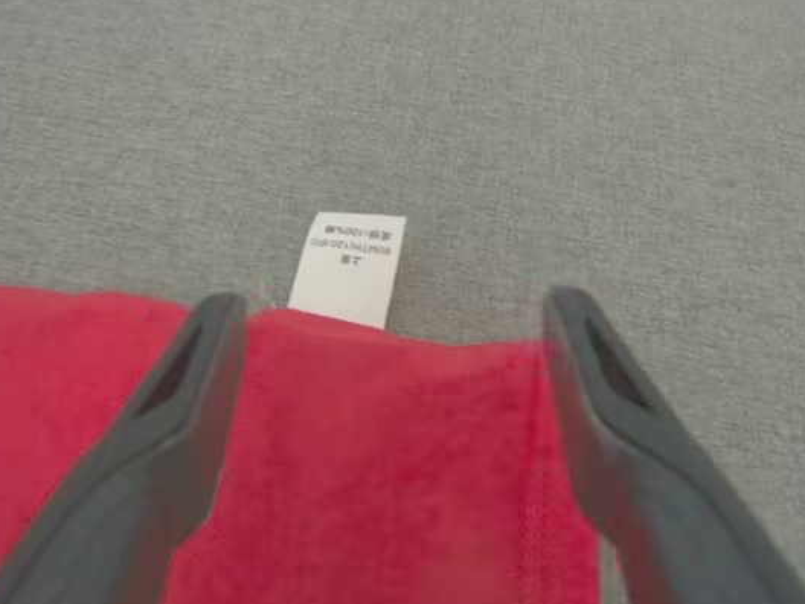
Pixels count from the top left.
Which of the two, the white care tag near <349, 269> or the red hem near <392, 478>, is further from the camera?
white care tag
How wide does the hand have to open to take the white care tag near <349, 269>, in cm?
2.7
